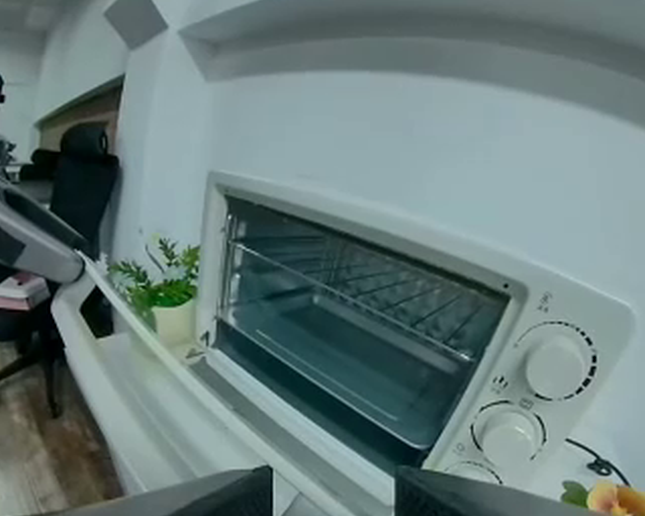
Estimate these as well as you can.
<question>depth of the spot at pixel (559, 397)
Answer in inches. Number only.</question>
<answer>6</answer>
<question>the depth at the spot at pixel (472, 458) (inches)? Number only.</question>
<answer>7</answer>
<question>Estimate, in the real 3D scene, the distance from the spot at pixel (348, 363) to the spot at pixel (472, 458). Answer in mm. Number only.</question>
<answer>201</answer>
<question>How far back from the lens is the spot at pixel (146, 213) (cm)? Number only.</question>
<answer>108</answer>
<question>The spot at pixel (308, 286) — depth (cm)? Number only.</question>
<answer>53</answer>
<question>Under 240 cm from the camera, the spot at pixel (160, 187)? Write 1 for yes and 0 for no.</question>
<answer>1</answer>
